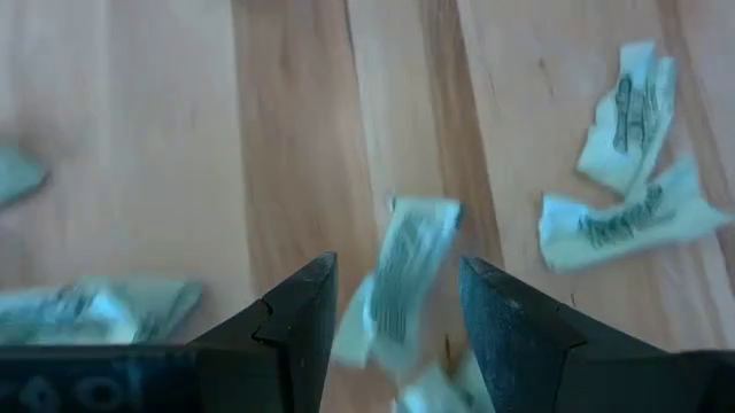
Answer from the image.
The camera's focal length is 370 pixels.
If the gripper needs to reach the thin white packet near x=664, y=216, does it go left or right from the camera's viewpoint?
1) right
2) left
1) right
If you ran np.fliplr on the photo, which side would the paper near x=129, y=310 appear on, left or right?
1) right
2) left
1) right
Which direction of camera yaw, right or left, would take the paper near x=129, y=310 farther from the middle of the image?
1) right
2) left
1) right
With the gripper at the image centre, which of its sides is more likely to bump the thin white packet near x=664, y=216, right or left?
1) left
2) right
2) right
